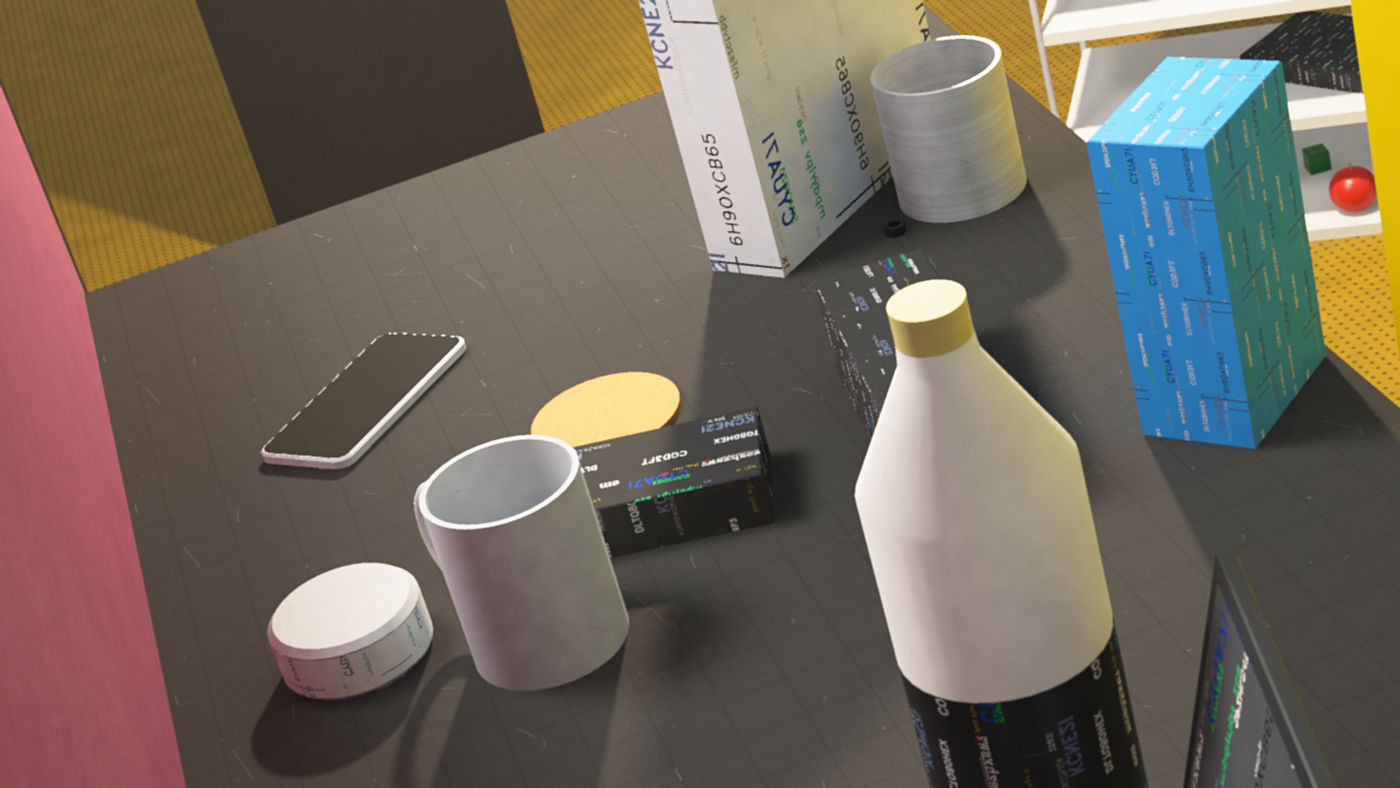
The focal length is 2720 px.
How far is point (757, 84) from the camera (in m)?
1.693
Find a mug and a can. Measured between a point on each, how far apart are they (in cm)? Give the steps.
Mug: pixel (525, 564), depth ≈ 137.6 cm
Can: pixel (350, 632), depth ≈ 144.0 cm
Difference in the image plane ≈ 10.5 cm
Depth difference = 144.0 − 137.6 = 6.4 cm
Distance = √(difference in the image plane² + depth difference²) = √(10.5² + 6.4²) = 12.3 cm
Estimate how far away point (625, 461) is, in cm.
152.6
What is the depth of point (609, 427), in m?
1.623
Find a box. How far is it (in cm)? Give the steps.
Location: (1209, 249)
Edge pixels: (1177, 57), (1236, 446)
Apparent size = √((1236 − 1177)² + (446 − 57)²) = 393 px
Real size ≈ 20.9 cm
Distance from the camera = focal length × real size / apparent size = 2720 × 20.9 / 393 = 144.7 cm
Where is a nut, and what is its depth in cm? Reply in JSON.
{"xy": [895, 228], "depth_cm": 174.8}
